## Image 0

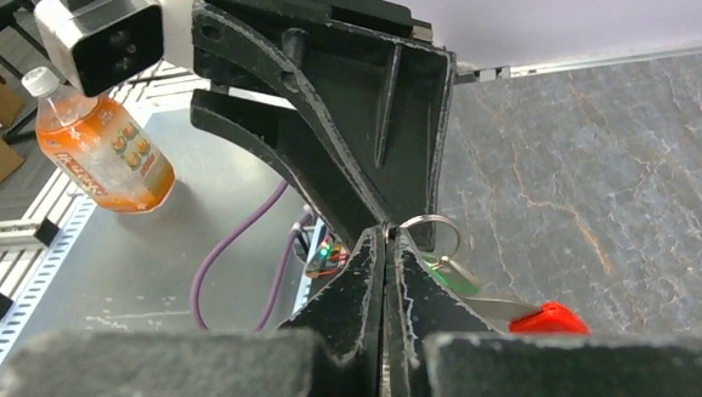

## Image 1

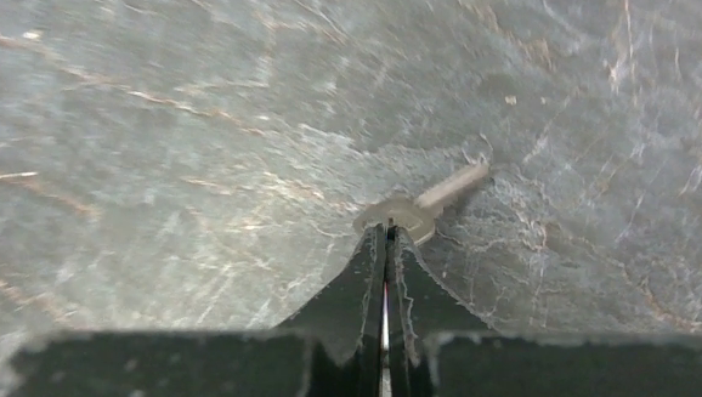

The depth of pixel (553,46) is 18.4 cm.
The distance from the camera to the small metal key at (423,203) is 18.4 cm.
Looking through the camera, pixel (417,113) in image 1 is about 18.9 cm away.
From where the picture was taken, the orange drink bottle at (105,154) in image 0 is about 60.9 cm away.
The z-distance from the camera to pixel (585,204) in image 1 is 17.7 cm.
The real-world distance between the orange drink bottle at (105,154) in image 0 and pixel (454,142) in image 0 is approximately 39.7 cm.
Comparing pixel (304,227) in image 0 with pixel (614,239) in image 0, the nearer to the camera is pixel (614,239) in image 0.
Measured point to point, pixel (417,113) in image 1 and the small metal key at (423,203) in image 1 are 3.3 cm apart.
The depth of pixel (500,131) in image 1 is 18.4 cm.
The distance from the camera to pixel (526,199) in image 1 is 18.0 cm.
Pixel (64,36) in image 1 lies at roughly 21.4 cm from the camera.
